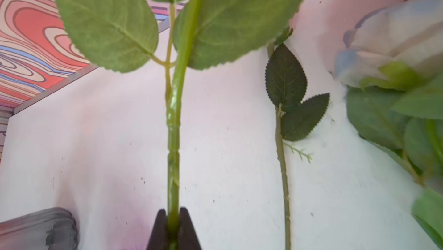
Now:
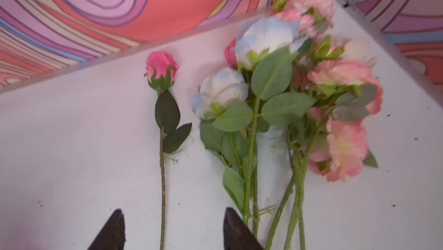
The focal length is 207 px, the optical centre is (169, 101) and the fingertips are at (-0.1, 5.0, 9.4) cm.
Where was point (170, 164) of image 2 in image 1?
[294, 157]
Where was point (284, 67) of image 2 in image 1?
out of view
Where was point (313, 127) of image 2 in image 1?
out of view
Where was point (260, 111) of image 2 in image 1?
out of view
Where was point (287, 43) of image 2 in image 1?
out of view
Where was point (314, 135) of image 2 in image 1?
out of view
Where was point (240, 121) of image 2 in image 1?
out of view
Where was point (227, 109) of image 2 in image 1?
[434, 79]
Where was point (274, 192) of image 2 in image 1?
out of view
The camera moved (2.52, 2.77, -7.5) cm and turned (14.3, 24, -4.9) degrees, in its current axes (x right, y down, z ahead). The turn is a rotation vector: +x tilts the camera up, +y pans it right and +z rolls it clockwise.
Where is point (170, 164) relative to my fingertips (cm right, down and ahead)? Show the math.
In image 1: (294, 157)
Lens distortion: small
With the camera's turn undone = (294, 157) rotated by (-14.3, -24, 4.9) degrees = (194, 212)
Parallax in y = 212 − 164 = 48 px
Pixels from centre = 212 − 101 = 111 px
Depth = (focal length × move down − pixels from centre × move ahead) ÷ parallax = (207 × 2.77 − 111 × (-7.5)) ÷ 48 = (573.39 − (-832.5)) ÷ 48 = 1405.89 ÷ 48 = 29.3 cm
Right of the camera ≈ 0.1 cm
Down from the camera ≈ 8.3 cm
From the fingertips = (right, down, depth) − fingertips = (0.1, 8.3, 29.3) − (-0.1, 5.0, 9.4) = (0.2, 3.3, 19.9) cm
Between the fingers? no
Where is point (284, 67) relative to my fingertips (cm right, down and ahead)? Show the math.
In image 1: out of view, so can't triangulate
Depth by eye ≈ 23.9 cm
Right of the camera ≈ 13.3 cm
Down from the camera ≈ -3.6 cm
From the fingertips = (right, down, depth) − fingertips = (13.3, -3.6, 23.9) − (-0.1, 5.0, 9.4) = (13.4, -8.6, 14.5) cm
Between the fingers? no
